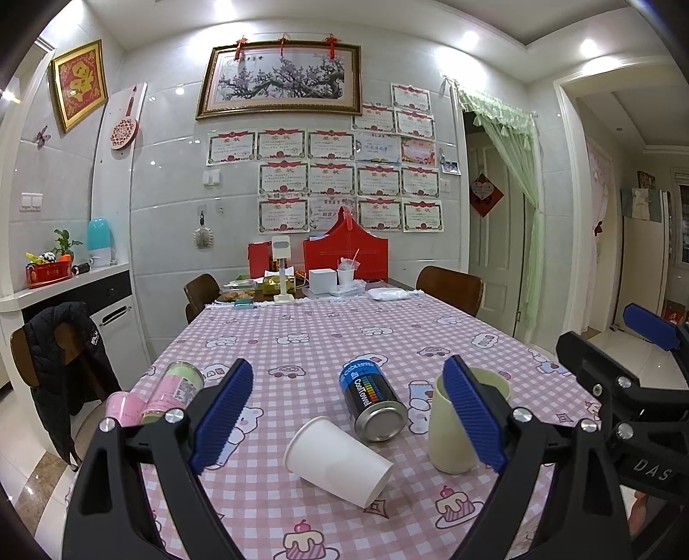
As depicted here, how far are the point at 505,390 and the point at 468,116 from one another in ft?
6.673

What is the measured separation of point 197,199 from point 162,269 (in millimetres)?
448

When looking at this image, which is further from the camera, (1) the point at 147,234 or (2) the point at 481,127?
(2) the point at 481,127

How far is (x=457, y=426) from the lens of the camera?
19.9 cm

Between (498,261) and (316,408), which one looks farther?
(498,261)

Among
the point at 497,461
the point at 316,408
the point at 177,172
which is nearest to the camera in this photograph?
the point at 497,461

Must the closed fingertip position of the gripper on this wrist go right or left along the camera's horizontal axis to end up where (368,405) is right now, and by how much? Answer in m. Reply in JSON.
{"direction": "right", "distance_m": 0.024}

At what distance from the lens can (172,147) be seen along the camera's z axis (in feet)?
3.697

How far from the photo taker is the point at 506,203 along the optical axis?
6.632 ft

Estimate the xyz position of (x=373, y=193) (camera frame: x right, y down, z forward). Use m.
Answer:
(0.150, -0.545, 1.451)

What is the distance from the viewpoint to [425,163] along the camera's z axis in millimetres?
1482

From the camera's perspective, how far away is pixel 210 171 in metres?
1.221

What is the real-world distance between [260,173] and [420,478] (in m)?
1.458

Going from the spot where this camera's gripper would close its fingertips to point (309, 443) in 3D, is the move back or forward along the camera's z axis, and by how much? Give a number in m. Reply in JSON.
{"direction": "forward", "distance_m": 0.081}

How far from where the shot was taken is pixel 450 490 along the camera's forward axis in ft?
0.651

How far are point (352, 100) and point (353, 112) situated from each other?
0.298 ft

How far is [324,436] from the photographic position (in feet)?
0.720

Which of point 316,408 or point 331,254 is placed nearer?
point 316,408

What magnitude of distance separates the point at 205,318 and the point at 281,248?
0.356m

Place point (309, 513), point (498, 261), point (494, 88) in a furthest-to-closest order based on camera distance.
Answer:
point (498, 261) > point (494, 88) > point (309, 513)

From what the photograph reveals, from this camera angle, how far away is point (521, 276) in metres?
2.027

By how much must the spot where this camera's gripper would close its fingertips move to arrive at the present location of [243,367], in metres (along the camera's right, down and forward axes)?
(-0.044, -0.001, -0.026)

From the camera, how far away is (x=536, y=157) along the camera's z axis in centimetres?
163.7

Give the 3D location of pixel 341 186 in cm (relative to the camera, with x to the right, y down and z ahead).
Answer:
(-2.9, -56.6, 140.6)

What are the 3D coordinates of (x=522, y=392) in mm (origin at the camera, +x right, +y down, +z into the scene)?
(292, 173, 346)

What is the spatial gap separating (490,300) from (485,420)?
8.570 feet

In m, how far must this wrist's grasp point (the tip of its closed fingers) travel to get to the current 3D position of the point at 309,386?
0.319
